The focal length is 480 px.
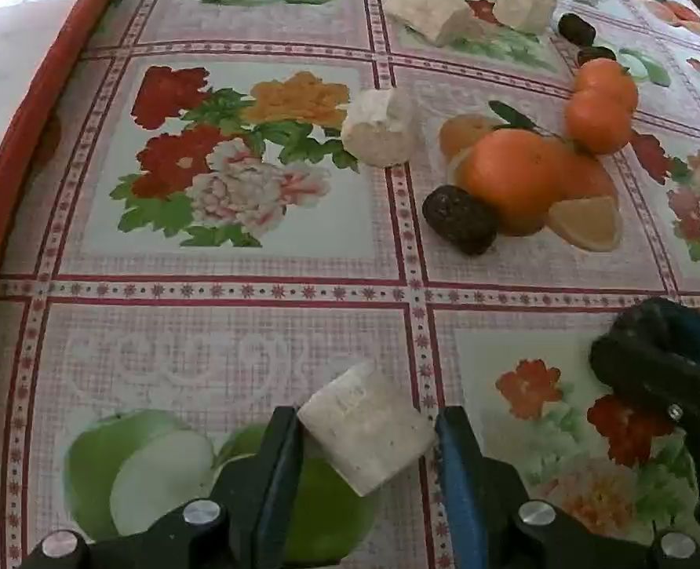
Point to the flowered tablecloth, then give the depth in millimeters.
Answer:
(234, 337), 137 millimeters

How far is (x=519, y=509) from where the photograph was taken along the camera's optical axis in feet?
0.25

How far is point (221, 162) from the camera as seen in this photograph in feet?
0.54

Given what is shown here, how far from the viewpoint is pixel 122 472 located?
0.11m

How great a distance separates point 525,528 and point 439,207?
0.356 ft

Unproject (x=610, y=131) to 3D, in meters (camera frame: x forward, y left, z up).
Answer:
(0.188, -0.118, 0.070)

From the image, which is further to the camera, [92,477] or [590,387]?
[590,387]

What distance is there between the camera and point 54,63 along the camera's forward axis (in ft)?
0.48

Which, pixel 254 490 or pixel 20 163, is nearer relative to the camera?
pixel 254 490

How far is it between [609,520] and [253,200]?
6.31 inches

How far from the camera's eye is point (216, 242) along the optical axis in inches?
5.90

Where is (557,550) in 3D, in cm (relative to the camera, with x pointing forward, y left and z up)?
(6.5, -3.4, -4.4)

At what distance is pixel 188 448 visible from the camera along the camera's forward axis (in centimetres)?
12.0

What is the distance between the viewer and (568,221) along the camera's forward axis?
0.18 meters

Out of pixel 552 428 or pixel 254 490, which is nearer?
pixel 254 490

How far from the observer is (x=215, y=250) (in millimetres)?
148

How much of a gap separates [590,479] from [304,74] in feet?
0.63

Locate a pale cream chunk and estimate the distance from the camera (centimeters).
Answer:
[364,426], 10.6 centimeters

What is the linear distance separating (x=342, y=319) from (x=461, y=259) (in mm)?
48
